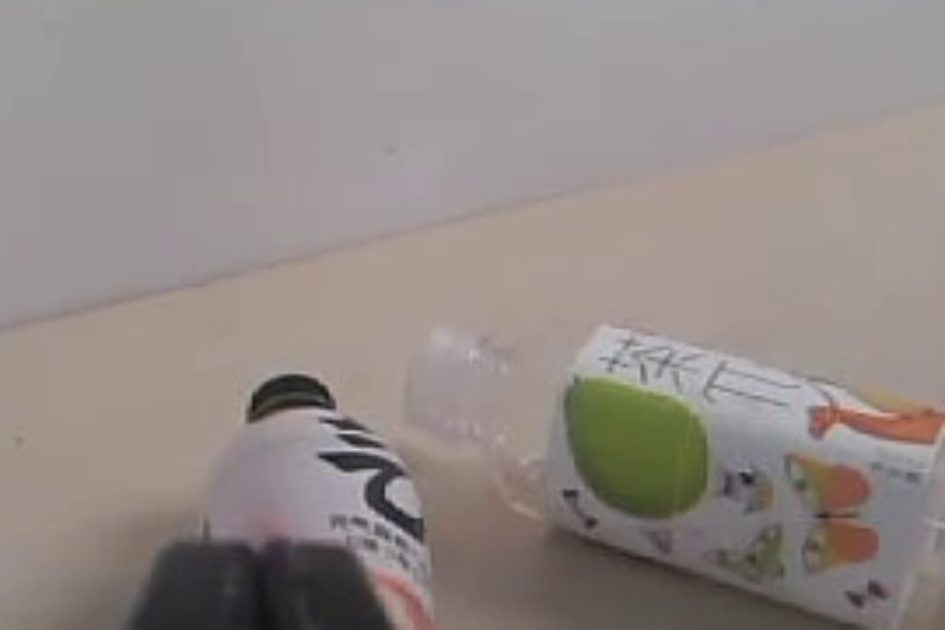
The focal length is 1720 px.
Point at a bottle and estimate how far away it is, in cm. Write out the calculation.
Location: (827, 498)
Edges: (658, 562), (722, 354)
Size in pixels = √((722 − 658)² + (562 − 354)²) = 218 px
Actual size ≈ 6.9 cm
Distance = focal length × actual size ÷ size in pixels = 1720 × 6.9 ÷ 218 = 54.4 cm
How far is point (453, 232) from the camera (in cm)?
77.6
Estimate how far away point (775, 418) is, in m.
0.526
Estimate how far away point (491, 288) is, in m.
0.729
